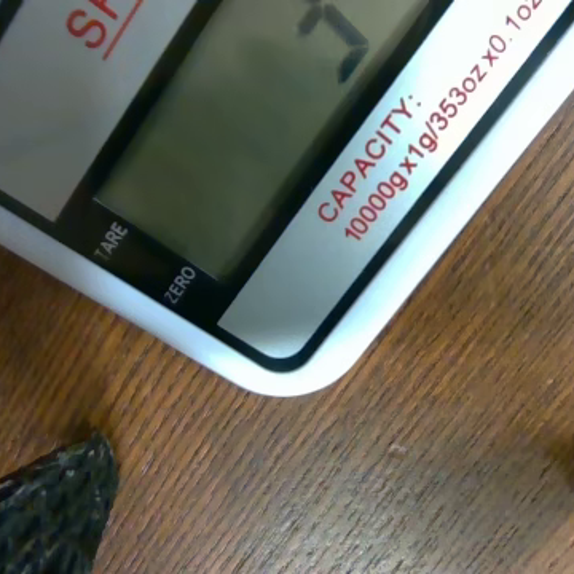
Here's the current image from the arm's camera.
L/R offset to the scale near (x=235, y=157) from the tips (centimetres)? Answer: Left by 1.6 centimeters.
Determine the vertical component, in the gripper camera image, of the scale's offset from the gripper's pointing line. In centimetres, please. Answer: Up by 5.8 centimeters.
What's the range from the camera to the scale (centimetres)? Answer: Around 6.8 centimeters.
